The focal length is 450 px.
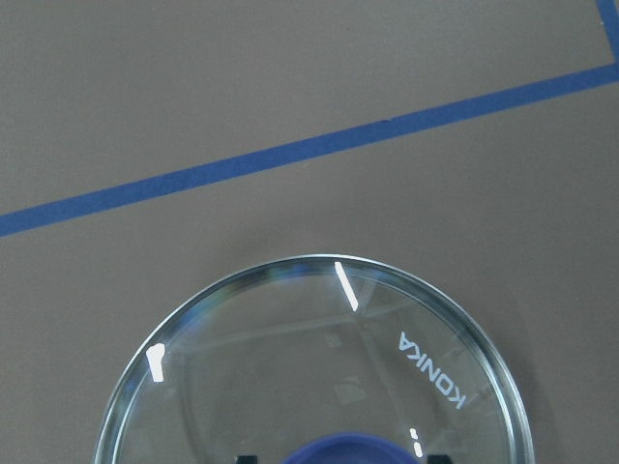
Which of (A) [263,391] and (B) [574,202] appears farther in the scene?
(B) [574,202]

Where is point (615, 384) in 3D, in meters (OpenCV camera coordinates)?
(0.153, 0.075, 0.223)

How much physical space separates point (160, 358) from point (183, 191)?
0.079 m

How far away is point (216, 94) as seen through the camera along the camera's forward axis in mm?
224

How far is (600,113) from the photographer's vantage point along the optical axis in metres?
0.234

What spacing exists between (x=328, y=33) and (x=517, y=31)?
3.94 inches

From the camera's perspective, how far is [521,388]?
0.221m

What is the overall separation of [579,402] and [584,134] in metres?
0.136

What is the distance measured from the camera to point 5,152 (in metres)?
0.216

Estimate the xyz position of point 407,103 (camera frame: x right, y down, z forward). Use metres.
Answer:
(0.050, -0.066, 0.229)

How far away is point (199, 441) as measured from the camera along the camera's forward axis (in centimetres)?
20.4

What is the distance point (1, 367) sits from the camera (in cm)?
20.9

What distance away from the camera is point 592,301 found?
22.6 centimetres

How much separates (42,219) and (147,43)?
0.101 meters

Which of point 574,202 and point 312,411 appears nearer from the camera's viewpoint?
point 312,411

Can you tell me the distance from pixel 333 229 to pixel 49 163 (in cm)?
14.1

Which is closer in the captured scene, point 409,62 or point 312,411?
point 312,411

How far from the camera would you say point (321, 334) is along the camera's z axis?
0.211 metres

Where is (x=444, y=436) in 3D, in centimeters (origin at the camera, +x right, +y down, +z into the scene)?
(6.2, 9.4, 20.7)

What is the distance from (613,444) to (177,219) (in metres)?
0.242

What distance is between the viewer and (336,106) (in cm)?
22.7
